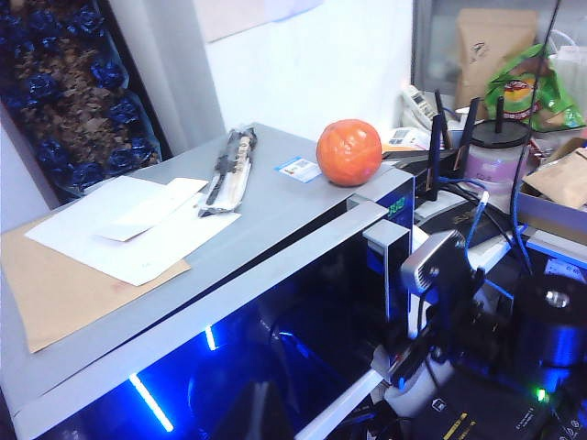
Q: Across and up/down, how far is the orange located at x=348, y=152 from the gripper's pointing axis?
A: Shift 5.7 centimetres to the right and 7.4 centimetres down.
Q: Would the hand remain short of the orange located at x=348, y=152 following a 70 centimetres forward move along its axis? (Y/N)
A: N.
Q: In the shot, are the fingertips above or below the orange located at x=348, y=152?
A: In the shot, the fingertips are below the orange located at x=348, y=152.
